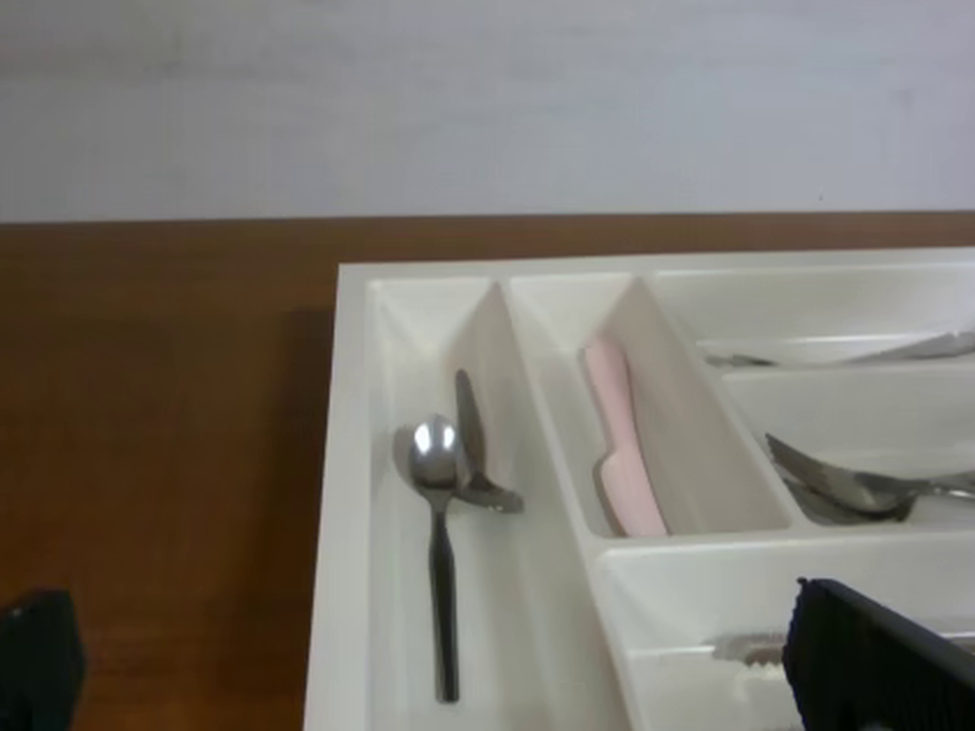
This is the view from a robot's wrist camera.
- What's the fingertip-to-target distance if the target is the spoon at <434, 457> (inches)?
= 9.5
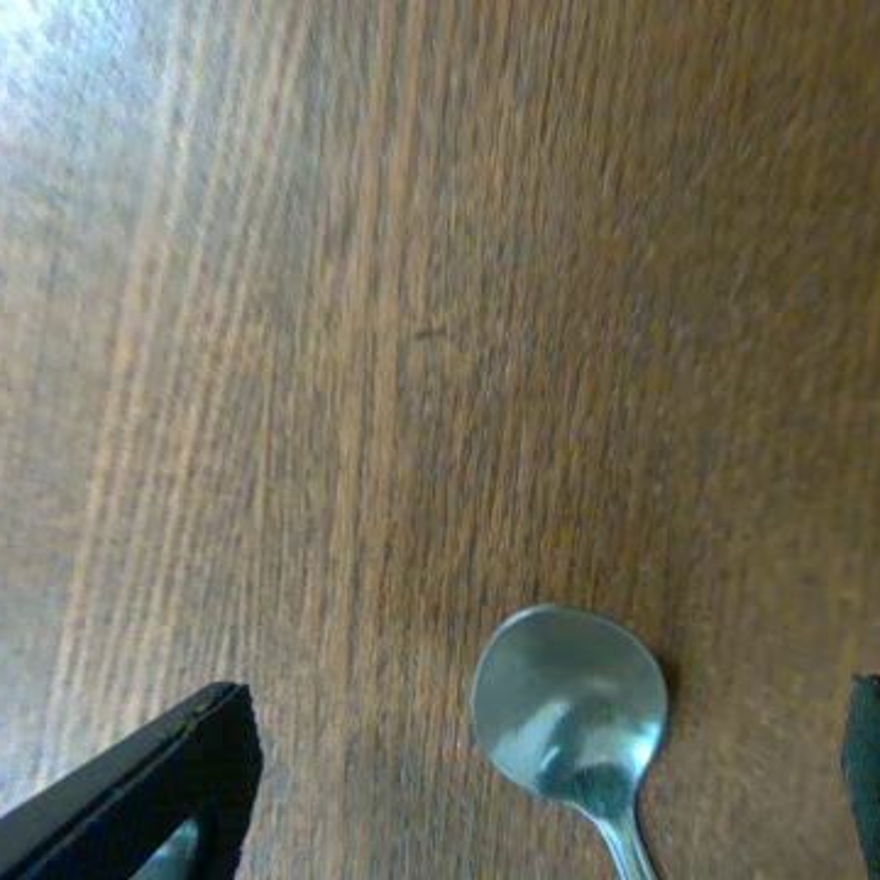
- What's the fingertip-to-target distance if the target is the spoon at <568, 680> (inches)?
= 0.9
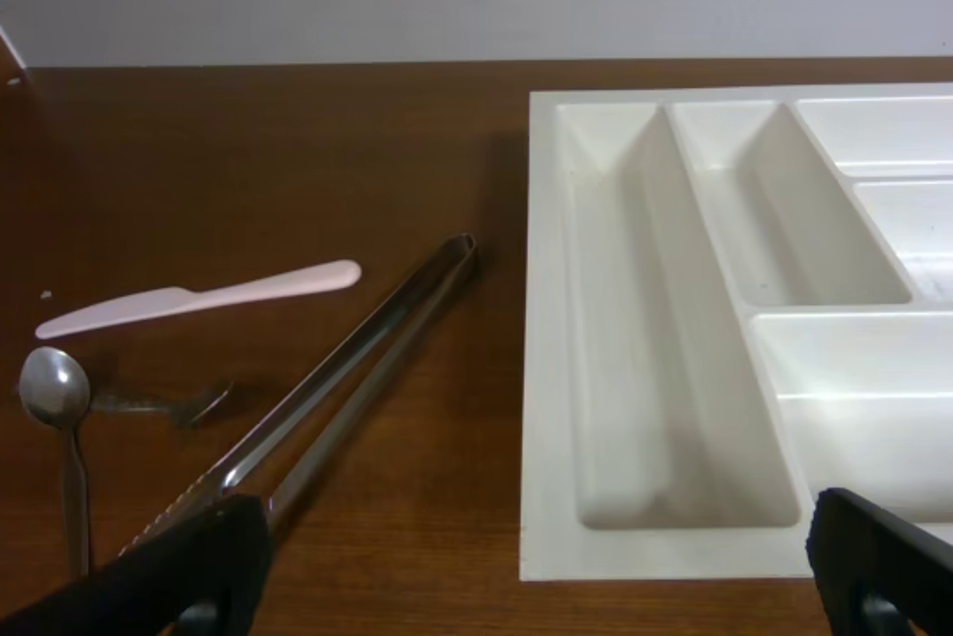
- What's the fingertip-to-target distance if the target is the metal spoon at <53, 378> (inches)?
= 11.3
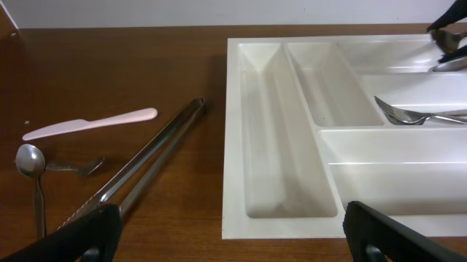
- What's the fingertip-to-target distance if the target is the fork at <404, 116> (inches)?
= 13.2
